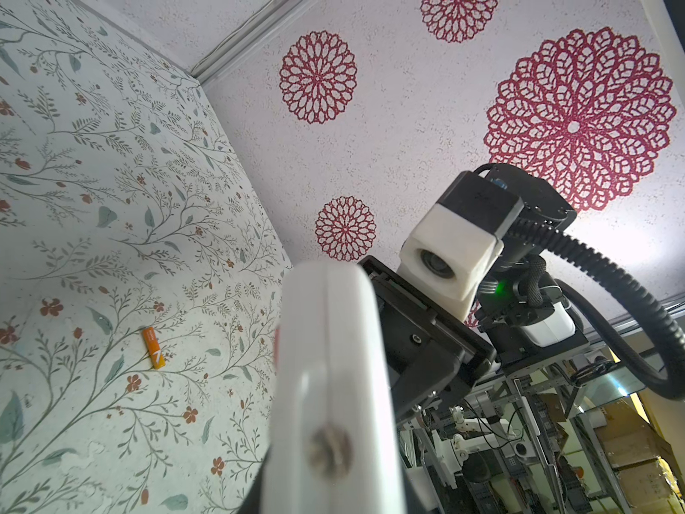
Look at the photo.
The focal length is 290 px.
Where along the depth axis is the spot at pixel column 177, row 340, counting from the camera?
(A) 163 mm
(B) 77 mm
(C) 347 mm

C

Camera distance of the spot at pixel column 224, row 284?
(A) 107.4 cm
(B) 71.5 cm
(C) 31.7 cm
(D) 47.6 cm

D

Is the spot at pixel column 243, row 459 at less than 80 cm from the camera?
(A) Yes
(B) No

A

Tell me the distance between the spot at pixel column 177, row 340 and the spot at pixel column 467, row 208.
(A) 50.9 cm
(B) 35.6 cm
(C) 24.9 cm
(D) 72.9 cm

B

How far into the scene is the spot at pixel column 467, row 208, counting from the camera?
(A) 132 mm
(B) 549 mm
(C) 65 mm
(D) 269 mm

A

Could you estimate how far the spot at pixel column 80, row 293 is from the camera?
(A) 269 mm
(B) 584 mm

A

